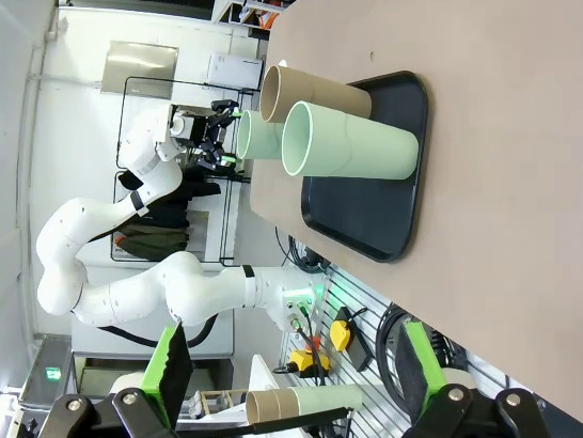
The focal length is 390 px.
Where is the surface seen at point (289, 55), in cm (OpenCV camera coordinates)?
(-0.3, -41.6, 92.7)

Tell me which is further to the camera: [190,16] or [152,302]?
[190,16]

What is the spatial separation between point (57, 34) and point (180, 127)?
12.812 ft

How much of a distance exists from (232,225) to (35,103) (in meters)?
2.637

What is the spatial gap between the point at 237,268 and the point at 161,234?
3076 mm

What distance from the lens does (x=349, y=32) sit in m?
0.650

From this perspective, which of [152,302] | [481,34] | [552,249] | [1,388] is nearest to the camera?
[552,249]

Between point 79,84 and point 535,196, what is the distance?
14.266 feet

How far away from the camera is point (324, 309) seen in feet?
3.222

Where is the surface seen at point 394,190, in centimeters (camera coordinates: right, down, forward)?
(14.2, -3.9, 52.1)

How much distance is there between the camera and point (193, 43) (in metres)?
3.922

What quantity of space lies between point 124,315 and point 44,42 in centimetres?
396.2

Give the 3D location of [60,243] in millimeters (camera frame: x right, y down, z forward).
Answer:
(-573, 59, 845)

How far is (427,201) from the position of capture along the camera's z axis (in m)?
0.460

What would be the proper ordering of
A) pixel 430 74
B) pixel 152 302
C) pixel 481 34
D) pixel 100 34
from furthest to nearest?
1. pixel 100 34
2. pixel 152 302
3. pixel 430 74
4. pixel 481 34

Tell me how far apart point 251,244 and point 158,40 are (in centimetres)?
246.8

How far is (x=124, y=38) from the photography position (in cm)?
365.8

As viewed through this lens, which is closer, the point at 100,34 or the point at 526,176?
the point at 526,176

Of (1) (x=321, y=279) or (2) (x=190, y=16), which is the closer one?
(1) (x=321, y=279)

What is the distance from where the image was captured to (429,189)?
456mm

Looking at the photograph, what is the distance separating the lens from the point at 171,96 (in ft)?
12.847

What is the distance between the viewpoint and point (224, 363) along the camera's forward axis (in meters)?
4.722

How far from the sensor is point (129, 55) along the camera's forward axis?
3705mm
